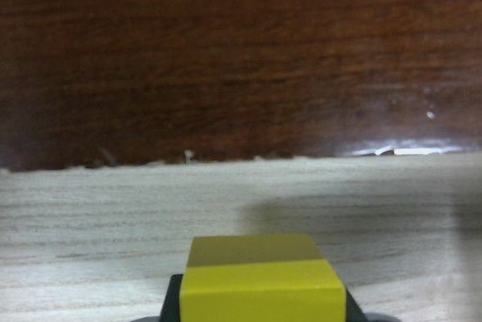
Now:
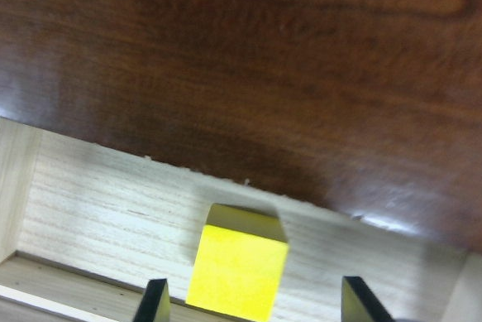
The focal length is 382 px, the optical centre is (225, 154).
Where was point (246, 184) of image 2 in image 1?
[189, 160]
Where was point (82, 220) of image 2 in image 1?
out of view
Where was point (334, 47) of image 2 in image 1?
out of view
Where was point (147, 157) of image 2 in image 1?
[3, 170]
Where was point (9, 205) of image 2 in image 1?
out of view
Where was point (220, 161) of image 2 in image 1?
[131, 136]
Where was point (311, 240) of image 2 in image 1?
[313, 212]
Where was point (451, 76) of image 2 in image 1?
out of view
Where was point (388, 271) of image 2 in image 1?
[422, 217]
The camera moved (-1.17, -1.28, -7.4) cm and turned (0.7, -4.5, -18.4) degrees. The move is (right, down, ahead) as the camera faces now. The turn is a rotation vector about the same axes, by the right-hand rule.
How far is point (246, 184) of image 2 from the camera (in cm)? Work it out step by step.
Same point in image 1: (189, 160)
Lens distortion: small
Without the rotation = (189, 160) rotated by (-0.7, 4.5, 18.4) degrees = (218, 158)
Shift in x = 218 − 246 = -28 px
Pixels from centre = 218 − 225 = -7 px
Depth = (focal length × move right − pixels from centre × move ahead) ÷ shift = (382 × (-1.17) − (-7) × (-7.4)) ÷ (-28) = (-446.94 − 51.8) ÷ (-28) = -498.74 ÷ (-28) = 17.8 cm
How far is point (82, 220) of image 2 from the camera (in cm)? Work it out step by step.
Same point in image 1: out of view, so can't triangulate
Estimated depth ≈ 26.8 cm
